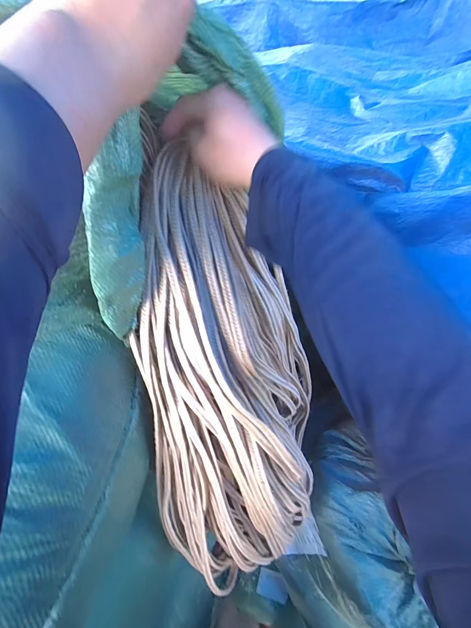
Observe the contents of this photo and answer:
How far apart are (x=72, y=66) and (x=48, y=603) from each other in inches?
16.80

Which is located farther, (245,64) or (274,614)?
(274,614)

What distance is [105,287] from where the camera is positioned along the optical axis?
28.0 centimetres

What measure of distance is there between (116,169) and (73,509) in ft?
1.070

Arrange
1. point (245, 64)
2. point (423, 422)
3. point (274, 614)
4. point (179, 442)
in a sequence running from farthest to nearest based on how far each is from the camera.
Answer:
point (274, 614)
point (179, 442)
point (245, 64)
point (423, 422)

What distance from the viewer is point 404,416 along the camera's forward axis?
0.184 meters

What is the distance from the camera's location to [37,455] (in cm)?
27.5

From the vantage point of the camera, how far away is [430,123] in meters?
1.173

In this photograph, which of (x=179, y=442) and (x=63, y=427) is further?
(x=179, y=442)

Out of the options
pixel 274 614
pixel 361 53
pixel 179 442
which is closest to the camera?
pixel 179 442

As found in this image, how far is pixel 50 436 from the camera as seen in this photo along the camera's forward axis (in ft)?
0.938

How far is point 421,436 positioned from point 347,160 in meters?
1.200

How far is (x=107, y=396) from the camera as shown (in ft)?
1.122

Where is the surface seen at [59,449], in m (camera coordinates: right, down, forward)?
(-0.174, 0.135, 0.289)

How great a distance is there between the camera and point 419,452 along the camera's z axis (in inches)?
6.84

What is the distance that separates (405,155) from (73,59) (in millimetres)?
1265

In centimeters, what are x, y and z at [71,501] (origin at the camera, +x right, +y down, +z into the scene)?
(-16.3, 18.7, 29.0)

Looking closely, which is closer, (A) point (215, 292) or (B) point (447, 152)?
(A) point (215, 292)

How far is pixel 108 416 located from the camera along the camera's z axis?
33.7cm

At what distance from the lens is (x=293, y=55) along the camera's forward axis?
1.419 metres

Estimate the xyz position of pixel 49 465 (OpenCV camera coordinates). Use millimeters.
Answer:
(-179, 145, 280)

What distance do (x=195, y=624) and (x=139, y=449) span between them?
1.792ft

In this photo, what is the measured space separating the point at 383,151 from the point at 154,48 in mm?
1230
